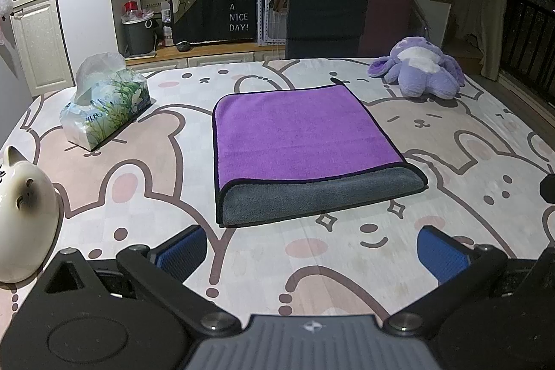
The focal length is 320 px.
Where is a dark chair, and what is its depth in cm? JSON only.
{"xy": [325, 22], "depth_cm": 135.3}
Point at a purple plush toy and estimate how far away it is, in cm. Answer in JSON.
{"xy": [420, 72], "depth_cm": 66.2}
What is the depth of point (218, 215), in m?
0.377
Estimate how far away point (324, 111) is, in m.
0.606
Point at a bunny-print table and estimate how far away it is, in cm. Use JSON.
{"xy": [355, 252], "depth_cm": 37.0}
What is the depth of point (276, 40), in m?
2.216
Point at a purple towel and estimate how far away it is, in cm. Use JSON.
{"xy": [300, 133], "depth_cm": 54.5}
